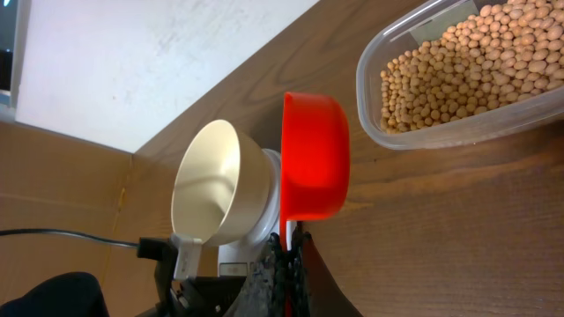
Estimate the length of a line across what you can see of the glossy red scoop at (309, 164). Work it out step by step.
Real size: about 2.3 cm
Edge pixels: (281, 164), (349, 165)
Size in pixels = sqrt((349 - 281)^2 + (165 - 164)^2) = 68 px
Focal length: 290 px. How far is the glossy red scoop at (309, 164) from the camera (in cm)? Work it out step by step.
Depth = focal length * real size / size in pixels = 290 * 2.3 / 68 = 9.8 cm
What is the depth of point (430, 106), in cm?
21.9
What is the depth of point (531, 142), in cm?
21.2
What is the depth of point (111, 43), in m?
0.571
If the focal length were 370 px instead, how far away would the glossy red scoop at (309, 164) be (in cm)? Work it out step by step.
Depth = focal length * real size / size in pixels = 370 * 2.3 / 68 = 12.5 cm
